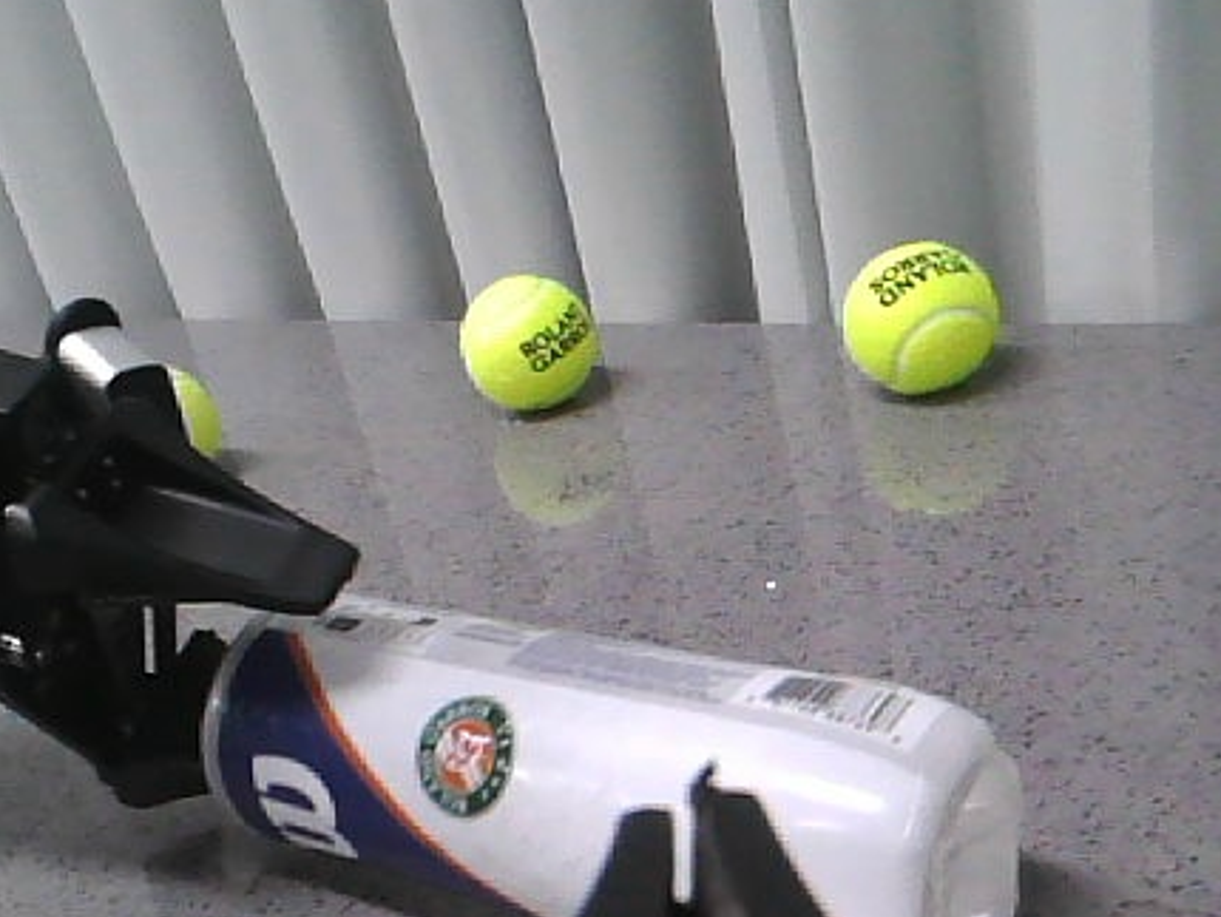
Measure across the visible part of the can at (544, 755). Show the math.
Real size ≈ 21.1 cm
Edges: (222, 667), (1018, 886)
Apparent size = √((1018 − 222)² + (886 − 667)²) = 826 px
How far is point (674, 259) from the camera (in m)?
0.79
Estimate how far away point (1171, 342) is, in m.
0.64
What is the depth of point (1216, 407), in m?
0.57
